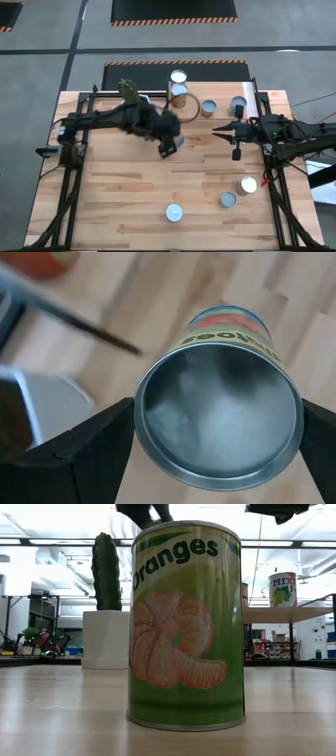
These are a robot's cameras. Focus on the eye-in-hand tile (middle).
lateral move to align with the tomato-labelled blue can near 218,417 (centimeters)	right by 0.3
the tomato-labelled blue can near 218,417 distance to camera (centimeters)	12.4
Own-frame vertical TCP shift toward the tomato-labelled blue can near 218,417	down
